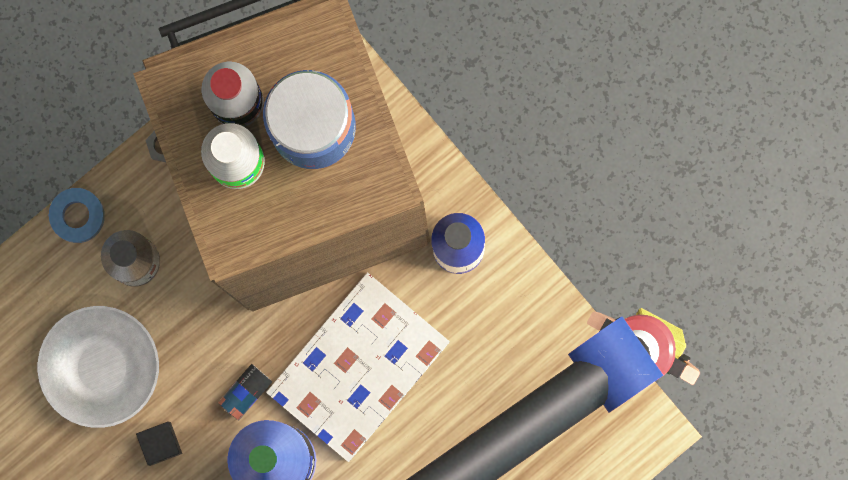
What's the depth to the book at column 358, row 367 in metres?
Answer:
about 3.84 m
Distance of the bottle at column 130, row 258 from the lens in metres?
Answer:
about 3.73 m
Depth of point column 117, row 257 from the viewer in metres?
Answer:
about 3.73 m
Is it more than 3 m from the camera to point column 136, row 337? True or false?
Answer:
true
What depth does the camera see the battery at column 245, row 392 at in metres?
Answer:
about 3.82 m
